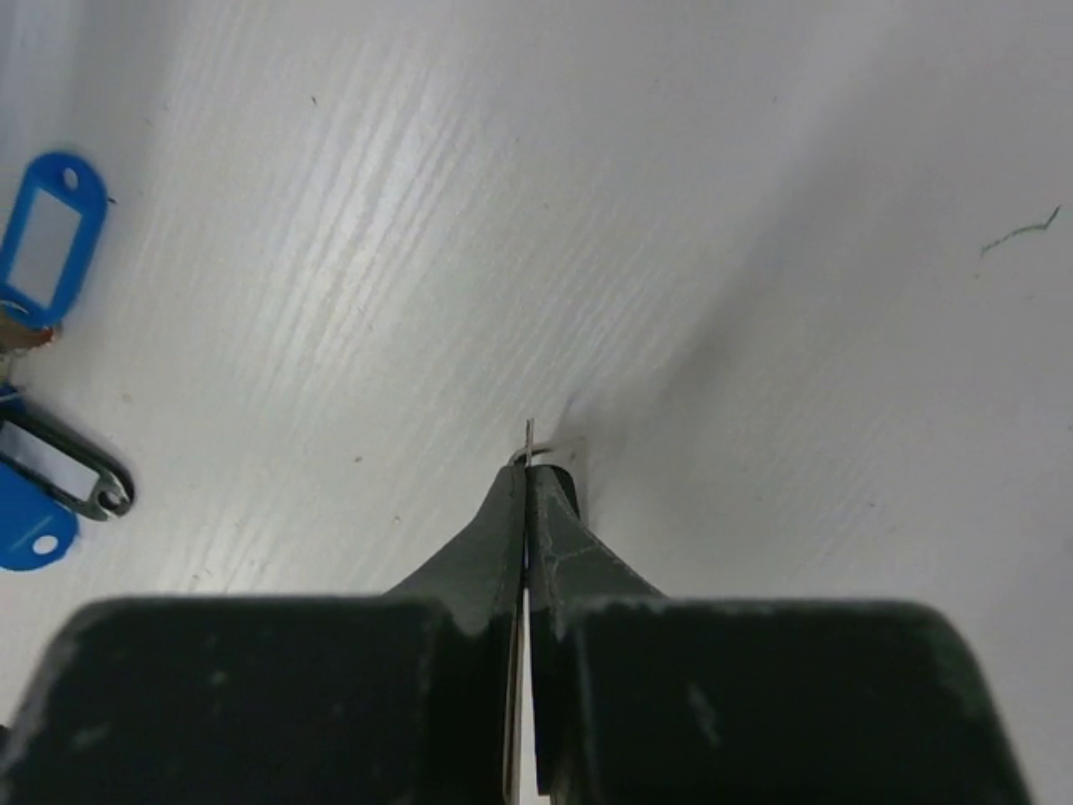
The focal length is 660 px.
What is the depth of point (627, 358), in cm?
16.5
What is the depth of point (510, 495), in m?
0.12
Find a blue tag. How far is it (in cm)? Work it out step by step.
Location: (61, 202)
Opposite edges: (22, 322), (77, 158)
Apparent size = √((77 − 22)² + (322 − 158)²) = 173 px
Real size ≈ 4.8 cm
Depth = focal length × real size ÷ apparent size = 660 × 4.8 ÷ 173 = 18.3 cm
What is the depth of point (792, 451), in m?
0.17
